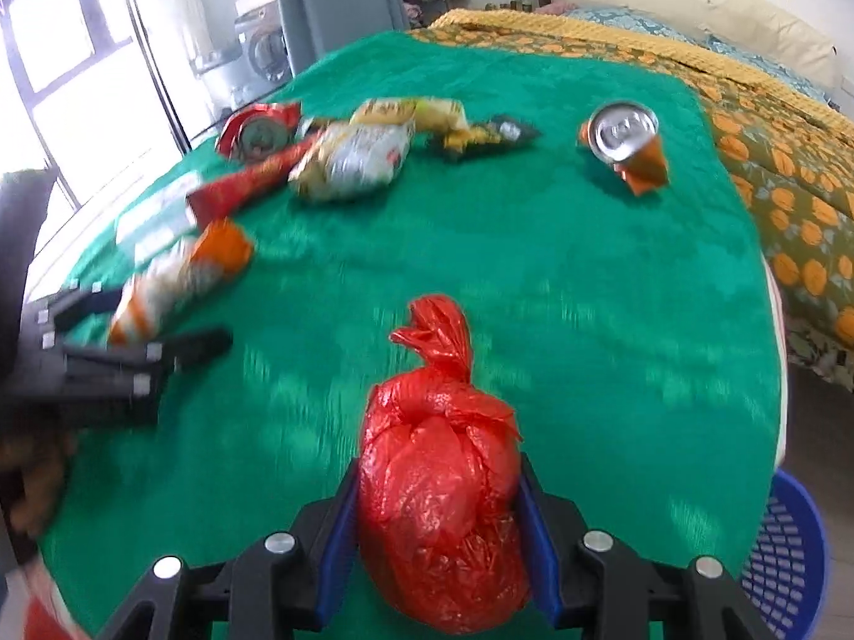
Q1. Find the true width of the red bag at (442, 509). Use mm. Roughly is fine. Number only.
A1. 44

Q2. Tell me the distance from the camera to the red bag at (442, 509). Use mm. Roughly is fine. Number only.
A2. 87

